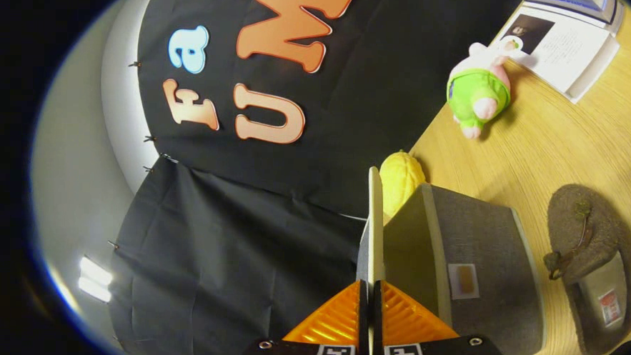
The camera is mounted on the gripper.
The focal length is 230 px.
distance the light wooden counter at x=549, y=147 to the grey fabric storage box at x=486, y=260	215 mm
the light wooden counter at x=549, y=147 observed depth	199 mm
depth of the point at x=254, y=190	1180 mm
